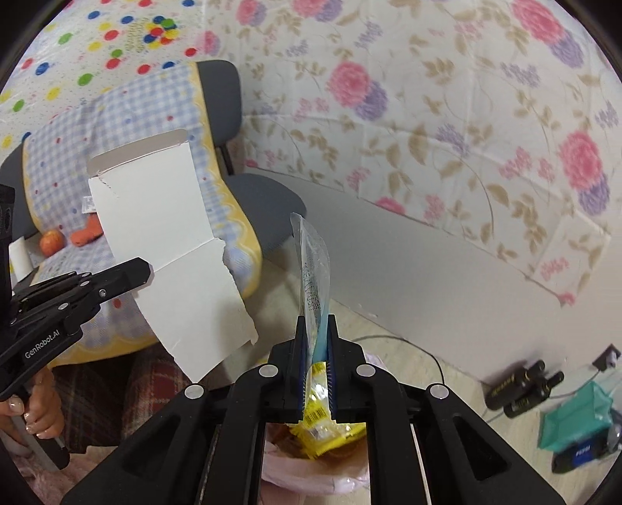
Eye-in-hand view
Prompt: What's the straight distance from the point at <194, 138> over to the point at <338, 222>, in centimetres? Digits only.
Response: 45

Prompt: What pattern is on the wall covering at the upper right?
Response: It has pink and purple flowers with tan leaves on a pale background.

Prompt: Measure the pink-lined trash bin at <311, 470> to the point at <458, 111>, straight line. Answer in centimetres. Digits only.
Response: 69

Prompt: what depth is the pink-lined trash bin at <311, 470> at
Answer in centimetres. Digits only.
Response: 30

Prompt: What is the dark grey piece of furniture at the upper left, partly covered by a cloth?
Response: It is a chair.

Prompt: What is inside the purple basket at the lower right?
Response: The basket at the lower right is teal green, not purple.

